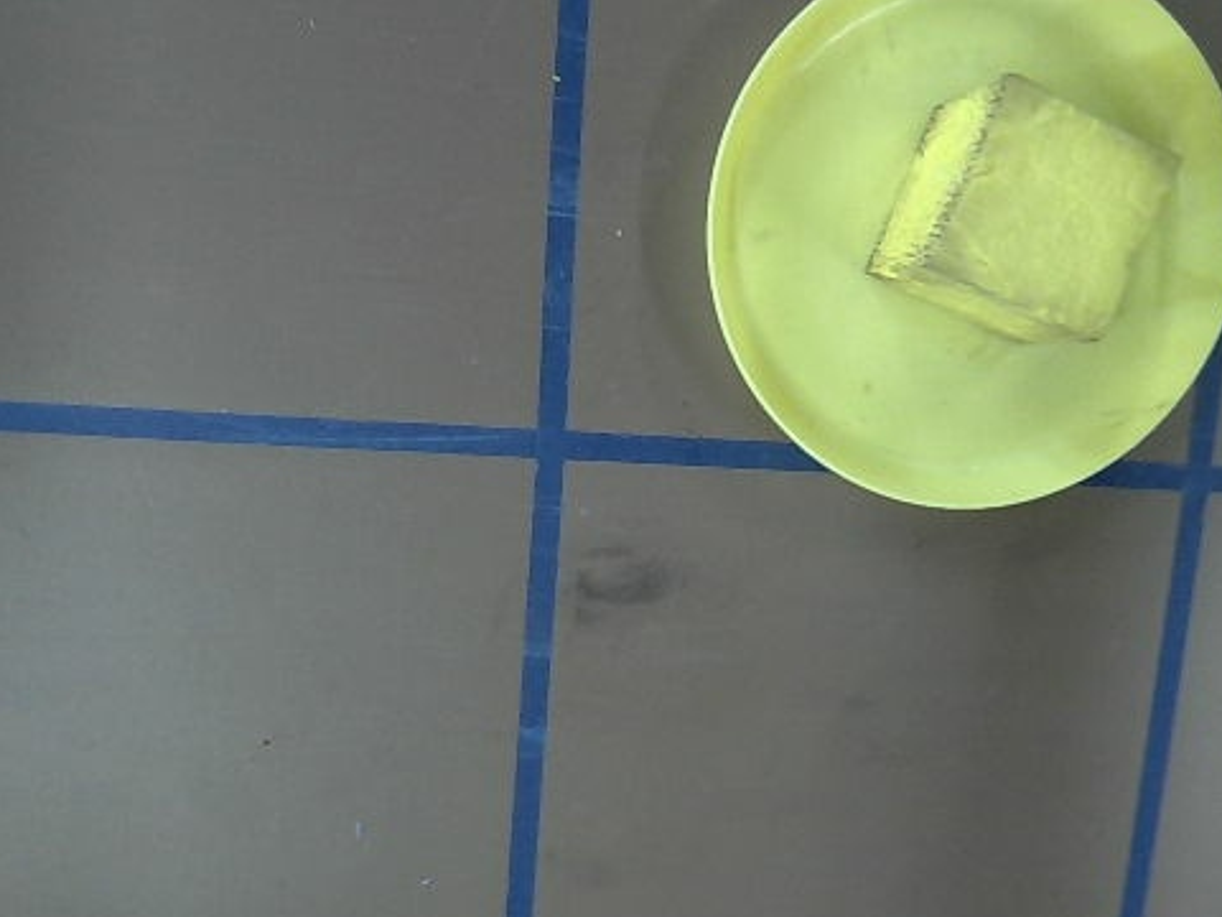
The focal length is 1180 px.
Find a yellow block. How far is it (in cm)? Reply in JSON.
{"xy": [1029, 205], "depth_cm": 34.3}
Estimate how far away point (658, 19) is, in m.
0.386
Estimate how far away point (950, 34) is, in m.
0.394
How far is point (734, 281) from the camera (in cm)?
39.3
